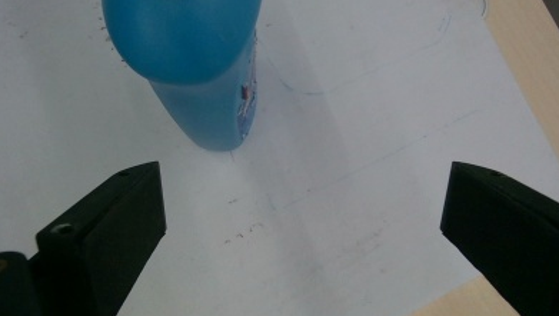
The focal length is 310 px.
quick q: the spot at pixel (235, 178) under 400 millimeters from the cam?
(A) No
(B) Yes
(B) Yes
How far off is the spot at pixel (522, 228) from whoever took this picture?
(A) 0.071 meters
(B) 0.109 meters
(A) 0.071 meters
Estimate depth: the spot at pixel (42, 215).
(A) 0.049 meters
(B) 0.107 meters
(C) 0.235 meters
(C) 0.235 meters
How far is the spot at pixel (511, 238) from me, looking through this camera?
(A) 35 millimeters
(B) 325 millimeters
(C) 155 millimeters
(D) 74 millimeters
(D) 74 millimeters
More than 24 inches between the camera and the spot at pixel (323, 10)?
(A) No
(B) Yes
(A) No
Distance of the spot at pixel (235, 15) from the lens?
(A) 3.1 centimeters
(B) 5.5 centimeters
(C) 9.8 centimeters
(C) 9.8 centimeters
